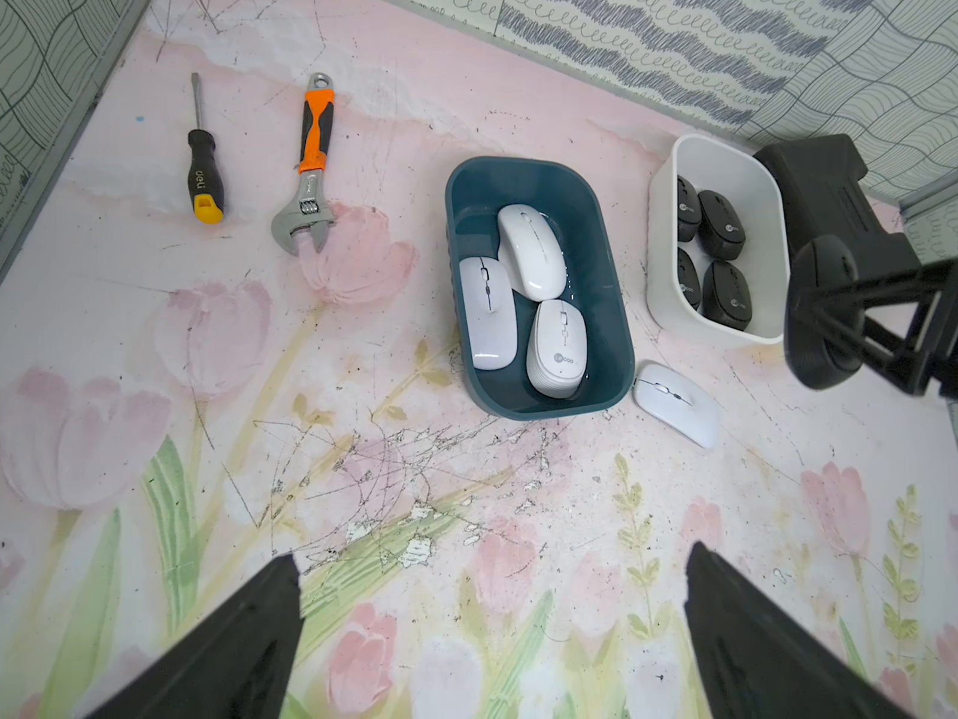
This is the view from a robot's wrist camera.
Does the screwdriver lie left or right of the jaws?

left

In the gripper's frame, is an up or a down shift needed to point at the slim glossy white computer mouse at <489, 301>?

Go down.

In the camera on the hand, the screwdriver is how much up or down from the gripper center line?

Target offset 49 mm up.

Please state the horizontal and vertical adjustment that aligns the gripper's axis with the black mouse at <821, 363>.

It's 213 mm right and 38 mm down.

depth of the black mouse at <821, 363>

About 263 mm.

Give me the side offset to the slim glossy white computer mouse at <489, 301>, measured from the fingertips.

That's 6 mm left.

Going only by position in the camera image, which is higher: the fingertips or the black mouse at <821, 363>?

The black mouse at <821, 363> is higher in the camera image.

